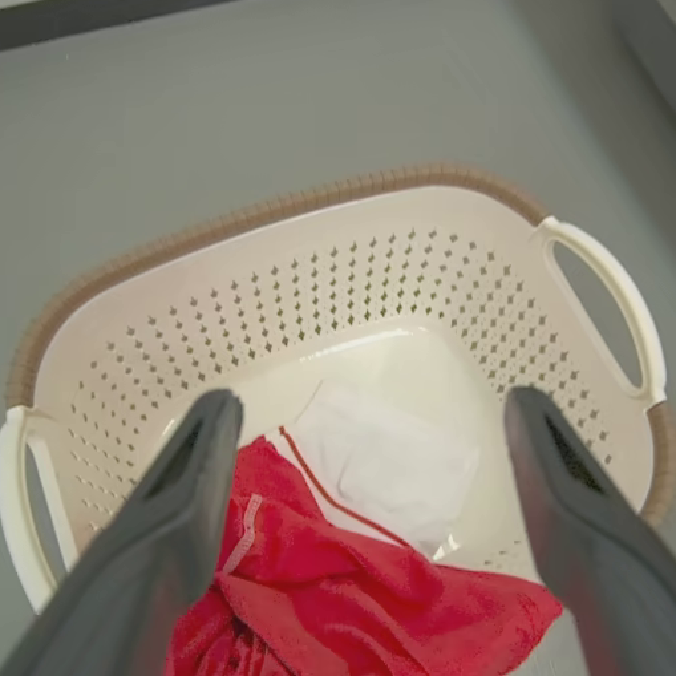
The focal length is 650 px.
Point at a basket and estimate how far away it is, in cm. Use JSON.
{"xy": [377, 283], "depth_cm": 43.9}
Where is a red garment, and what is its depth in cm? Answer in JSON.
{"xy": [341, 638], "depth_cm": 28.8}
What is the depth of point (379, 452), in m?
0.446
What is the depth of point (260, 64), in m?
0.568
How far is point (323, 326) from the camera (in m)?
0.455
